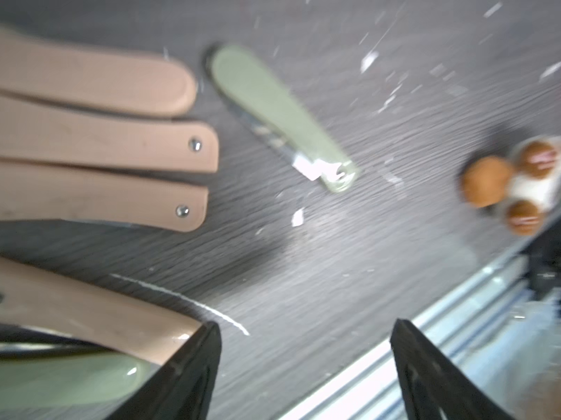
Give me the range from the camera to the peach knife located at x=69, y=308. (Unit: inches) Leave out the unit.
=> 4.5
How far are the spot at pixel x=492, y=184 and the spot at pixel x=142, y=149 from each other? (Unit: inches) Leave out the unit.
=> 9.9
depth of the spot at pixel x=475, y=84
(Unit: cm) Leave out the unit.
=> 18.4
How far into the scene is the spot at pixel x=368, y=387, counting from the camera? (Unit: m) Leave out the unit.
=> 0.190
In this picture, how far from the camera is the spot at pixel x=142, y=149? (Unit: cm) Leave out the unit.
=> 11.1
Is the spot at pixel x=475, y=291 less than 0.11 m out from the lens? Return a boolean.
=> false
